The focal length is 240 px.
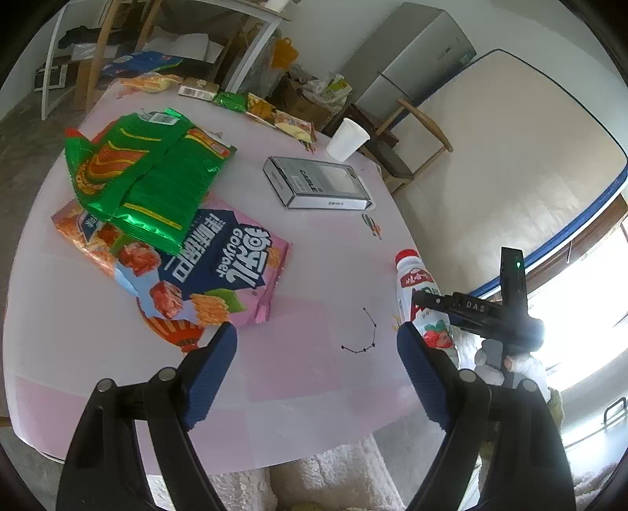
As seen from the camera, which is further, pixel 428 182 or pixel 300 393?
pixel 428 182

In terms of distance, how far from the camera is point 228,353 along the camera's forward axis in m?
0.098

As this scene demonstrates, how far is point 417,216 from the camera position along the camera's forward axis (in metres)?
1.463

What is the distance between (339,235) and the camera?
1.076 feet

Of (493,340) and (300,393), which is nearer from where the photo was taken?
(300,393)

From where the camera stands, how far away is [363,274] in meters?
0.311

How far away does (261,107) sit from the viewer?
0.374 m

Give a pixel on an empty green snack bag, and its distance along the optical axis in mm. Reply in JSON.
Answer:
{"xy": [145, 173], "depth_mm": 162}

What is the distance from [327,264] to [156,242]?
0.616 ft

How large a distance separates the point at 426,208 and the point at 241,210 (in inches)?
56.76

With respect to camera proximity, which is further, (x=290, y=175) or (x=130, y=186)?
(x=290, y=175)

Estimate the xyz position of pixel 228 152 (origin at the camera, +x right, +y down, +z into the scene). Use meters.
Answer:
(-0.105, -0.135, 0.257)

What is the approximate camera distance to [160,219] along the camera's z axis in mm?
152

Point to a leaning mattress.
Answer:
(510, 157)

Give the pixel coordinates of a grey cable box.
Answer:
[318,184]

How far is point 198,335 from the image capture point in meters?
0.159

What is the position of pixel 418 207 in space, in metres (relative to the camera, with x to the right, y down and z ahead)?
(0.684, -0.375, 1.456)

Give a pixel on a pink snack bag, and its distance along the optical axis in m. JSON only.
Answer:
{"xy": [212, 275], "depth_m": 0.176}

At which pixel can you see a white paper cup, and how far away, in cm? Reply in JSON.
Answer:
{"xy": [347, 140], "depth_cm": 44.1}

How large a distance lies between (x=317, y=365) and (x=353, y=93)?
2.015 metres

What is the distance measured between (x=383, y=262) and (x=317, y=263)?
0.132 m

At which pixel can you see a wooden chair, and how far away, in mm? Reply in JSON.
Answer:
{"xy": [415, 130], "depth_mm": 1503}

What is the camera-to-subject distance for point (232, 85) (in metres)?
0.788
